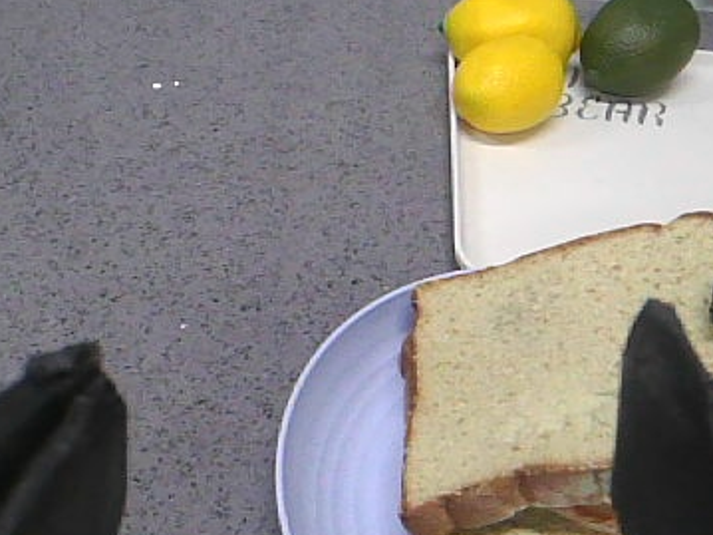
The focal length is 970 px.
Depth comparison between the lime at pixel x=640, y=38 and the light-blue plate at pixel x=354, y=466: which is farther? -> the lime
closer one? the sandwich at pixel x=570, y=368 / the spot at pixel x=62, y=364 -> the spot at pixel x=62, y=364
What's the distance from my viewpoint to the spot at pixel x=205, y=259? -> 48.6 centimetres
Which is further off, the spot at pixel x=255, y=120 or the spot at pixel x=356, y=394? -> the spot at pixel x=255, y=120
the camera and the spot at pixel x=491, y=68 more than 80 centimetres apart? -> no
the spot at pixel x=479, y=122 vs the spot at pixel x=424, y=311, which is further away -> the spot at pixel x=479, y=122
What's the 3D distance the lime at pixel x=640, y=38 to the sandwich at pixel x=570, y=368? -> 31.3 centimetres
How far does the light-blue plate at pixel x=354, y=466 sit from the spot at pixel x=479, y=122? -> 25.2 centimetres
